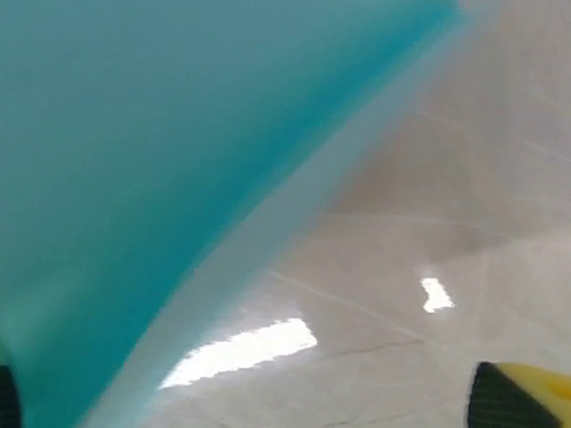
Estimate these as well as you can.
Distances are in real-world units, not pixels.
Tell me the distance between point column 526, row 352 and point column 295, row 425.
Somewhere around 5.2 cm.
Please estimate how far point column 523, row 275 lies from point column 447, row 29.
5.3 cm
Straight-line distance, point column 262, row 417 to point column 151, row 136?
That's roughly 6.3 cm.
What's the camera depth reading for point column 526, row 352?
Roughly 12.9 cm from the viewpoint.
What's the distance to point column 13, row 269 from the camera position?
Roughly 9.7 cm from the viewpoint.
Work out which of point column 151, row 136 and point column 262, row 417 is closer to the camera.
Point column 151, row 136 is nearer the lens.
How far back from the lens is point column 447, row 29?
Roughly 10.1 cm.
What is the distance between the camera and point column 295, row 425?
Maybe 12.3 cm.
